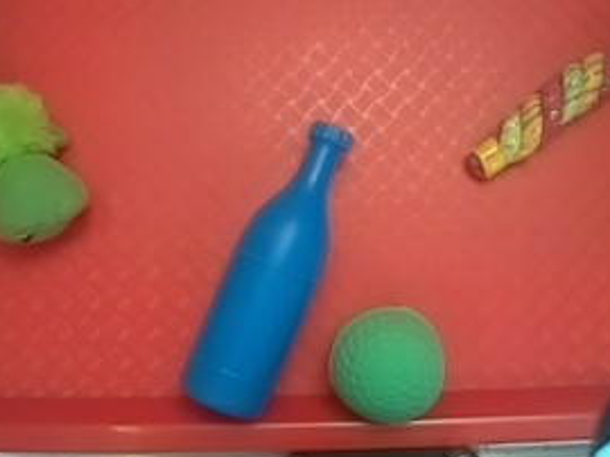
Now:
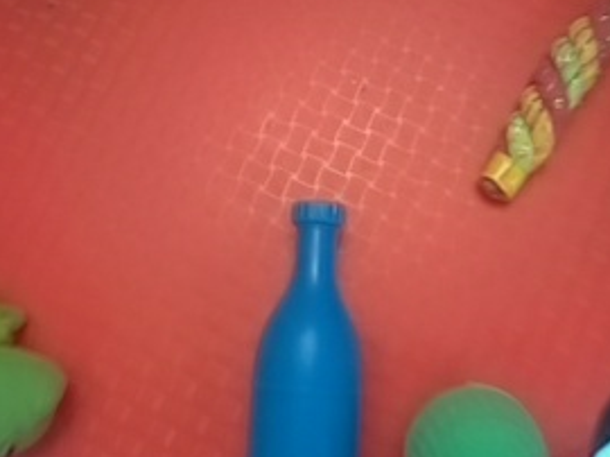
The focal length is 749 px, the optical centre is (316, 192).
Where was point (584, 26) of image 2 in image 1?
[597, 59]
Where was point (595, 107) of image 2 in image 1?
[582, 128]
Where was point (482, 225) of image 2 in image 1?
[457, 191]
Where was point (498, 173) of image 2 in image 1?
[485, 153]
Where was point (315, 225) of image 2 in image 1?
[325, 143]
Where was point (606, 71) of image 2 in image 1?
[602, 102]
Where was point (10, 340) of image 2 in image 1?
[53, 153]
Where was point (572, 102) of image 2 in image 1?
[565, 118]
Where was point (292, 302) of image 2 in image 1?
[287, 197]
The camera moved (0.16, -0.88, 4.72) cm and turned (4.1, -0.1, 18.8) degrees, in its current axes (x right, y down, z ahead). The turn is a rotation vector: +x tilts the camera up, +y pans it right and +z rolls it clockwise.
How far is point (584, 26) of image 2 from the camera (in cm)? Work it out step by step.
Same point in image 1: (597, 59)
Lens distortion: small
Corrected for the turn = (597, 59) rotated by (-4.1, 0.1, -18.8) degrees = (546, 31)
Disparity in x = 546 − 584 = -38 px
Pixels from centre = 546 − 316 = 230 px
Depth = (focal length × move right − pixels from centre × move ahead) ÷ disparity = (749 × 0.16 − 230 × 4.72) ÷ (-38) = (119.84 − 1085.6) ÷ (-38) = -965.76 ÷ (-38) = 25.4 cm
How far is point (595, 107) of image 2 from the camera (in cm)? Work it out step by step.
Same point in image 1: (582, 128)
Lens distortion: small
Corrected for the turn = (582, 128) rotated by (-4.1, 0.1, -18.8) degrees = (556, 99)
Disparity in x = 556 − 595 = -39 px
Pixels from centre = 556 − 316 = 240 px
Depth = (focal length × move right − pixels from centre × move ahead) ÷ disparity = (749 × 0.16 − 240 × 4.72) ÷ (-39) = (119.84 − 1132.8) ÷ (-39) = -1012.96 ÷ (-39) = 26.0 cm
